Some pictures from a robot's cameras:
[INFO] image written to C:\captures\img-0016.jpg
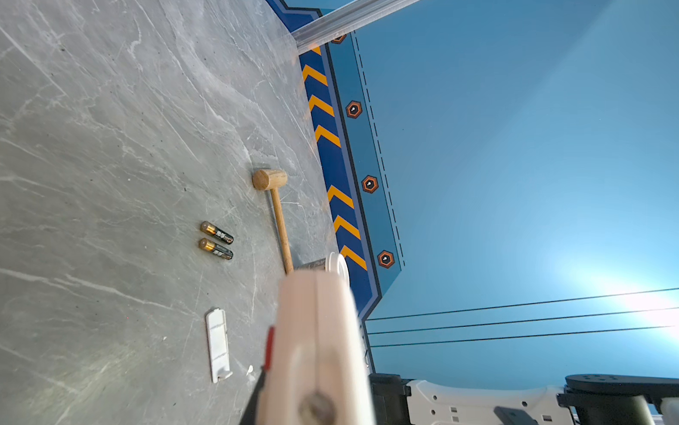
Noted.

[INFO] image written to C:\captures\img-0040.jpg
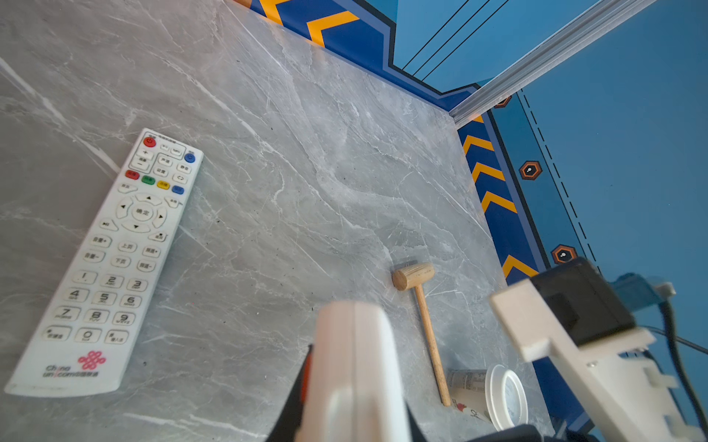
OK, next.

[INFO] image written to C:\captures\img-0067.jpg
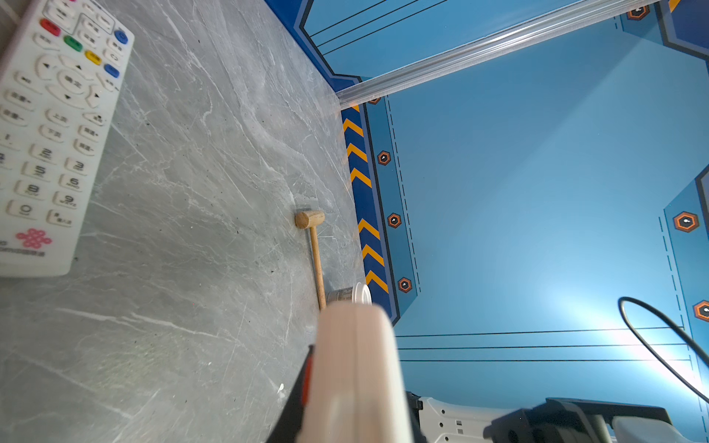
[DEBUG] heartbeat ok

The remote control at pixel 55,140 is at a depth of 0.144 m.
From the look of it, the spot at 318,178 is 0.547 m from the camera.
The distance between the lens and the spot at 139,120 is 0.211 m.
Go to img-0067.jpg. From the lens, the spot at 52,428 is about 0.140 m away.
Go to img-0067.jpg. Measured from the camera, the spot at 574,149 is 0.660 m away.
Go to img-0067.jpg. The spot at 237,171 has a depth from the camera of 0.313 m.
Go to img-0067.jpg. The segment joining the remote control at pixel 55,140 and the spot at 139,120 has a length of 0.076 m.
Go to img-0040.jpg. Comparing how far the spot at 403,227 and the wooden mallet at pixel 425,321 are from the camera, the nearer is the wooden mallet at pixel 425,321.
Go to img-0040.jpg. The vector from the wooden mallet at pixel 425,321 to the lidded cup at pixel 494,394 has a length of 0.106 m.
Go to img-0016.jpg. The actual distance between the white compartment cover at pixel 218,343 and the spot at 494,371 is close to 0.749 m.
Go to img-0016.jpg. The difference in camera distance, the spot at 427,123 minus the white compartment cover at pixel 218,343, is 0.500 m.
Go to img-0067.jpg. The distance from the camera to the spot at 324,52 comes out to 0.655 m.
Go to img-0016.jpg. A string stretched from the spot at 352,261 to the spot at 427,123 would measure 0.395 m.
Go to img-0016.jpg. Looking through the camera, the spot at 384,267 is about 0.818 m away.
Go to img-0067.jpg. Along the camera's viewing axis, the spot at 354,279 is 0.669 m out.
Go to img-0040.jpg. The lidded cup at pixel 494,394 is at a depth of 0.304 m.
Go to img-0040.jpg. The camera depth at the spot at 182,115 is 0.253 m.
